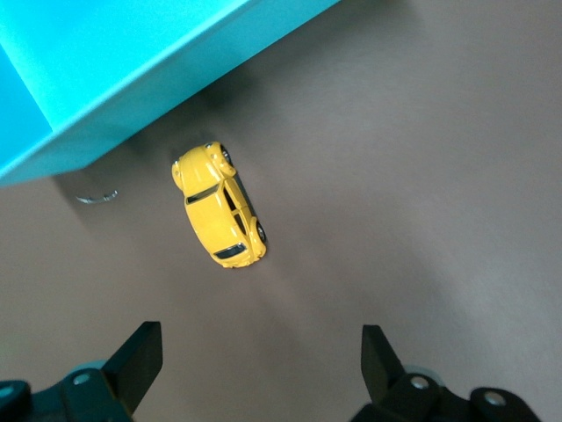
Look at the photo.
Q: From the image, estimate how long the yellow beetle car at (219, 207) really is.
Options: 32 cm | 10 cm | 18 cm
A: 10 cm
Q: Please tell me the depth of the yellow beetle car at (219, 207) as seen from the camera.
Options: 26 cm | 14 cm | 8 cm
A: 26 cm
Q: Wider than 2 cm? I mean the yellow beetle car at (219, 207).
Options: No | Yes
A: Yes
